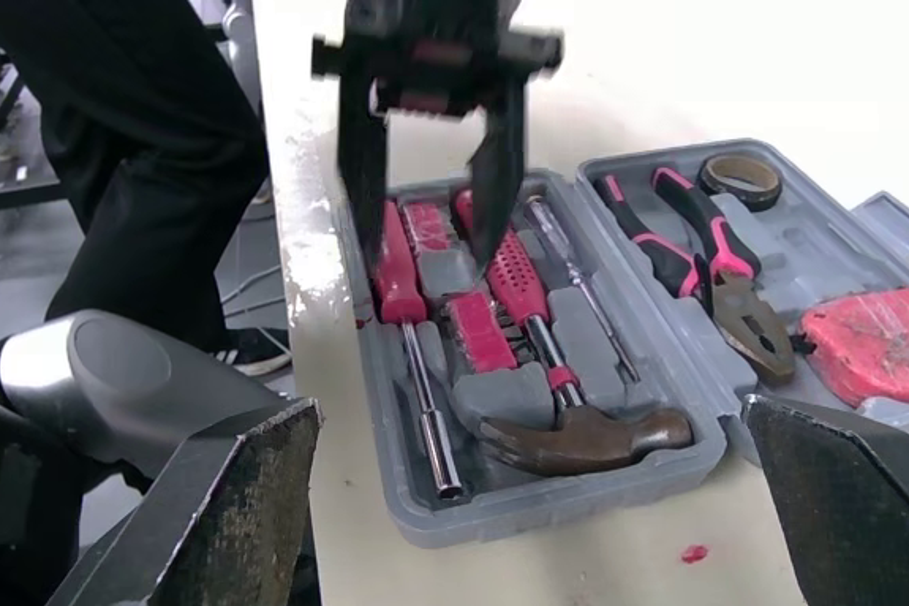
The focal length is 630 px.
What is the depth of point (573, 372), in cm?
24.3
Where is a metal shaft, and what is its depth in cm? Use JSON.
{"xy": [432, 423], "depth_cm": 22.7}
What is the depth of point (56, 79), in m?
0.75
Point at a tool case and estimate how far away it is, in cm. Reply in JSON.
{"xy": [822, 252], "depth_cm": 29.2}
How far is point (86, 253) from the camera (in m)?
0.79
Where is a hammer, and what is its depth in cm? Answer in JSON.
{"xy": [590, 442], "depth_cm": 21.7}
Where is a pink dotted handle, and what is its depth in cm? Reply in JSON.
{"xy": [397, 288], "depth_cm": 26.6}
